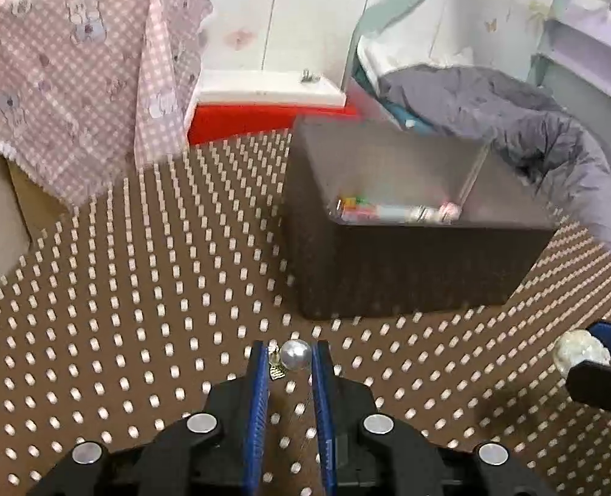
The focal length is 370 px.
Input: What's the camera's distance to the surface at (587, 368)?
(1) 5.8 centimetres
(2) 22.3 centimetres
(3) 11.4 centimetres
(4) 2.9 centimetres
Output: (3)
Input: What's the camera's distance to the surface at (580, 195)?
(1) 112.4 centimetres
(2) 74.7 centimetres
Output: (2)
Input: What's the camera's distance to the surface at (318, 185)?
(1) 16.2 centimetres
(2) 44.8 centimetres
(3) 26.9 centimetres
Output: (1)
